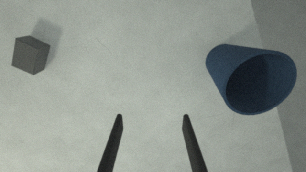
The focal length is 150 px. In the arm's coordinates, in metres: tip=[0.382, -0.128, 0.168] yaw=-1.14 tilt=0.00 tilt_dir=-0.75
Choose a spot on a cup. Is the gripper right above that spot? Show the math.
Cup: pixel (251, 77)
Spot straight below the gripper: (152, 73)
Error right in the picture ≈ 0.127 m
Error up in the picture ≈ 0.010 m (measured in the arm's xy plane; from this camera angle, the point appears below the landing spot)
Picture right, in the arm's axes = (cos(yaw), sin(yaw)) = (cos(-1.14), sin(-1.14)) = (0.418, -0.909)
Picture up, in the arm's axes = (-sin(yaw), cos(yaw)) = (0.909, 0.418)
Move = error right × picture right + error up × picture up = 0.127 × (0.418, -0.909) + 0.010 × (0.909, 0.418) = (0.062, -0.111) m
Target = tip + move = (0.382, -0.128) + (0.062, -0.111) = (0.444, -0.239) m
Distance to move = √(0.062² + (-0.111)²) = 0.127 m
Lined up (within 0.02 m)? 0.127 ≥ 0.02, so no
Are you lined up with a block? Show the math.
Block: pixel (30, 54)
Spot straight below the gripper: (152, 73)
Error right in the picture ≈ -0.160 m
Error up in the picture ≈ 0.035 m
Picture right, in the arm's axes = (cos(yaw), sin(yaw)) = (cos(-1.14), sin(-1.14)) = (0.418, -0.909)
Picture up, in the arm's axes = (-sin(yaw), cos(yaw)) = (0.909, 0.418)
Move = error right × picture right + error up × picture up = -0.160 × (0.418, -0.909) + 0.035 × (0.909, 0.418) = (-0.035, 0.160) m
Target = tip + move = (0.382, -0.128) + (-0.035, 0.160) = (0.347, 0.032) m
Distance to move = √((-0.035)² + 0.160²) = 0.164 m
Lined up (within 0.02 m)? 0.164 ≥ 0.02, so no
